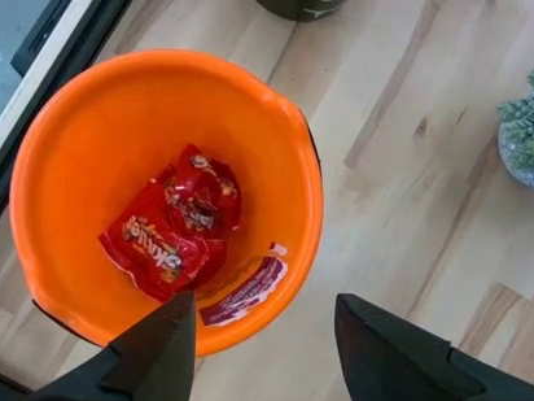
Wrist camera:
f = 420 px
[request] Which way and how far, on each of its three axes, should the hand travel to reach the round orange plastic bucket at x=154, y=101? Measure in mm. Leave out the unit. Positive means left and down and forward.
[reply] (56, -46, 174)
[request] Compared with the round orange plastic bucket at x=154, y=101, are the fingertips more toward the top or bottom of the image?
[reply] bottom
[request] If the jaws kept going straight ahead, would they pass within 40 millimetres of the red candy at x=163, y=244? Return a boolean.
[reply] false
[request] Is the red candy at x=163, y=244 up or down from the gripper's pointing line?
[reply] down
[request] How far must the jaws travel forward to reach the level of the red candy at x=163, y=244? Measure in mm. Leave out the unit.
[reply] 182
